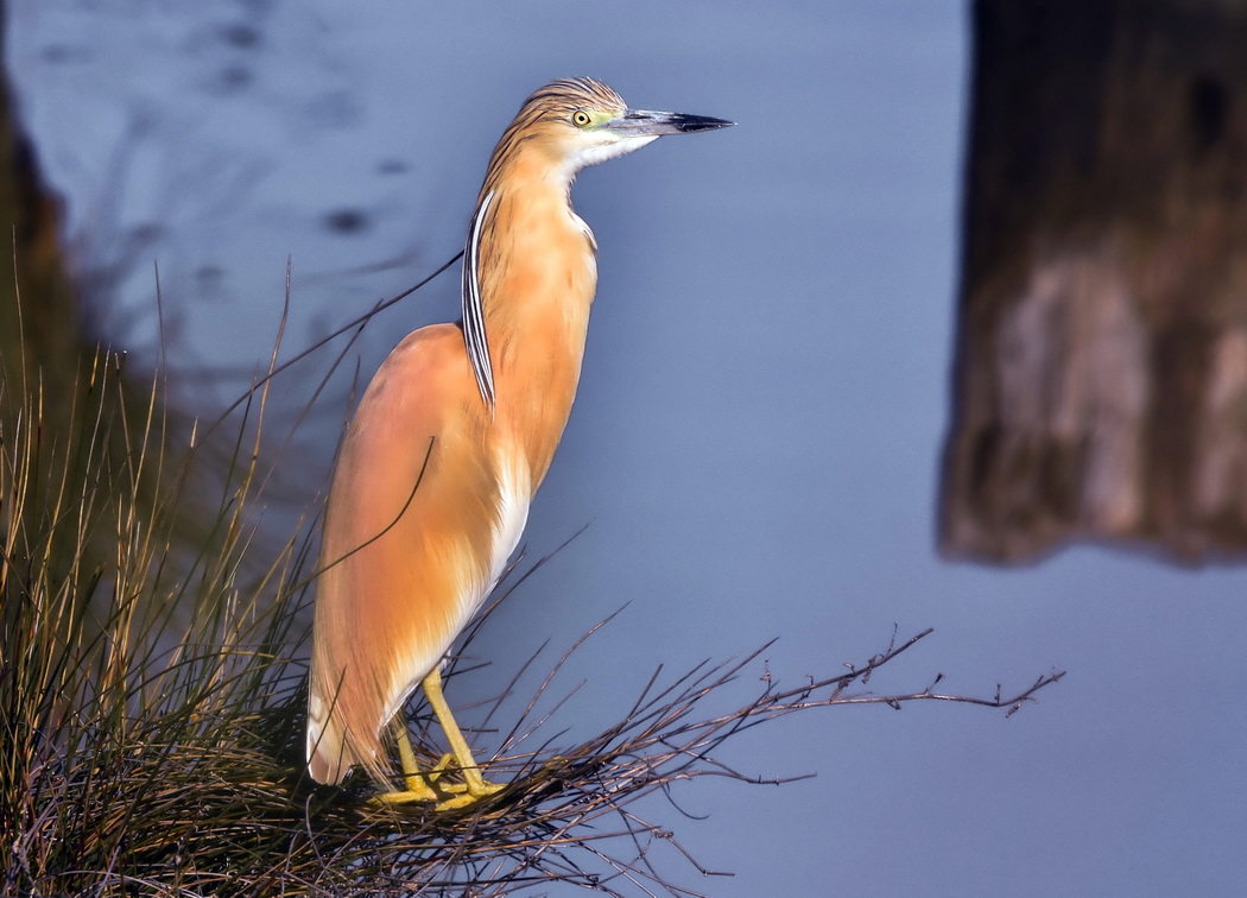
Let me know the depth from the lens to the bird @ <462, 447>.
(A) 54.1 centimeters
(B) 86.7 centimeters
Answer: (B)
